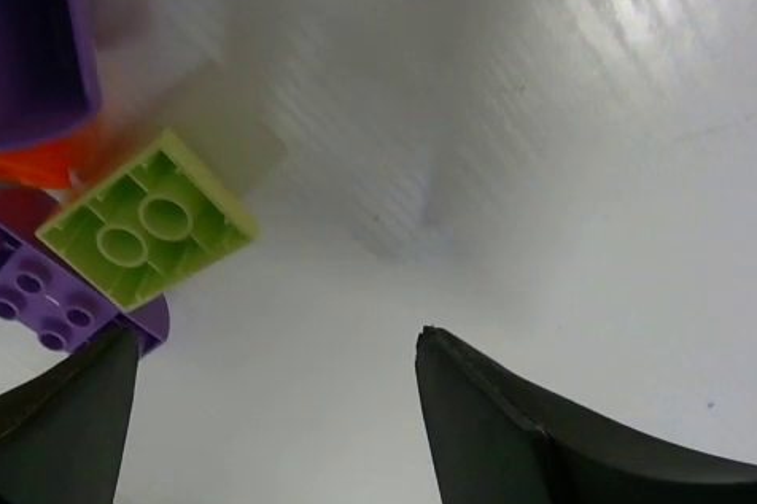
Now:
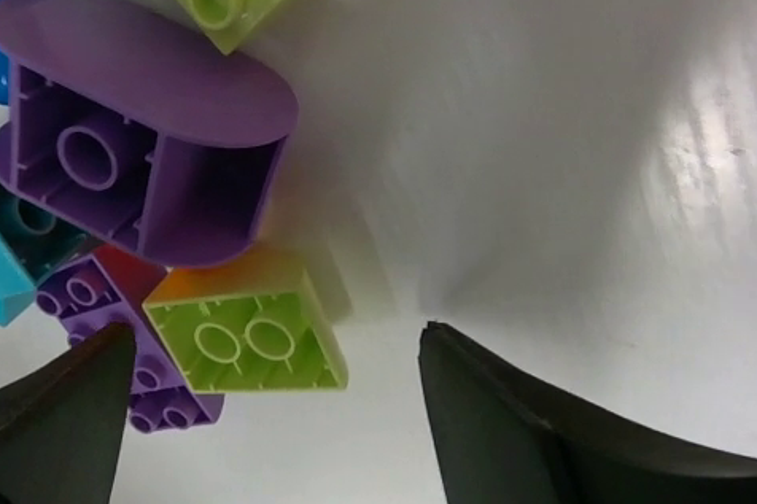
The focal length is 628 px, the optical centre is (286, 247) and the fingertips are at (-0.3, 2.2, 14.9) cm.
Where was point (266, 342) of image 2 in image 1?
[163, 222]
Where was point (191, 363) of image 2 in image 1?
[111, 281]
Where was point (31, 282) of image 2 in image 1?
out of view
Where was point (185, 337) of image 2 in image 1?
[92, 254]
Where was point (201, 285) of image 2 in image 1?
[80, 188]
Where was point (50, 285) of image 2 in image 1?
out of view
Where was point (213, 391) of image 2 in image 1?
[143, 301]
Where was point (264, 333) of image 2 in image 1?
[157, 212]
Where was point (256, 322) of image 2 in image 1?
[145, 205]
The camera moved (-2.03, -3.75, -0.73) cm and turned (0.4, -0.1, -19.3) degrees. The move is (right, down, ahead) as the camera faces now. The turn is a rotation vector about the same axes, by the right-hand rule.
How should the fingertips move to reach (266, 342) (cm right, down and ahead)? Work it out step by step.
Same point in image 1: (163, 222)
Lens distortion: small
Without the rotation = (163, 222) rotated by (-0.4, 0.1, 19.3) degrees = (179, 187)
Disparity in y = 187 - 342 = -155 px
Pixels from centre = 187 - 247 = -60 px
Depth = (focal length * move down - pixels from centre * move ahead) / disparity = (628 * (-3.75) - (-60) * (-0.73)) / (-155) = (-2355 - 43.8) / (-155) = -2398.8 / (-155) = 15.5 cm
Right of the camera = (x - centre x) * depth / focal length = (266 - 286) * 15.5 / 628 = -0.5 cm
Down from the camera = (y - centre y) * depth / focal length = (342 - 247) * 15.5 / 628 = 2.3 cm
Offset = (right, down, depth) - fingertips = (-0.5, 2.3, 15.5) - (-0.3, 2.2, 14.9) = (-0.2, 0.1, 0.6) cm
Between the fingers? yes
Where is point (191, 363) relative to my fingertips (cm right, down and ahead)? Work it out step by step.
Same point in image 1: (111, 281)
Lens distortion: small
Without the rotation = (111, 281) rotated by (-0.4, 0.1, 19.3) degrees = (110, 226)
Disparity in y = 226 - 363 = -137 px
Pixels from centre = 226 - 247 = -21 px
Depth = (focal length * move down - pixels from centre * move ahead) / disparity = (628 * (-3.75) - (-21) * (-0.73)) / (-137) = (-2355 - 15.33) / (-137) = -2370.33 / (-137) = 17.3 cm
Right of the camera = (x - centre x) * depth / focal length = (191 - 286) * 17.3 / 628 = -2.6 cm
Down from the camera = (y - centre y) * depth / focal length = (363 - 247) * 17.3 / 628 = 3.2 cm
Offset = (right, down, depth) - fingertips = (-2.6, 3.2, 17.3) - (-0.3, 2.2, 14.9) = (-2.3, 1.0, 2.4) cm
Between the fingers? no
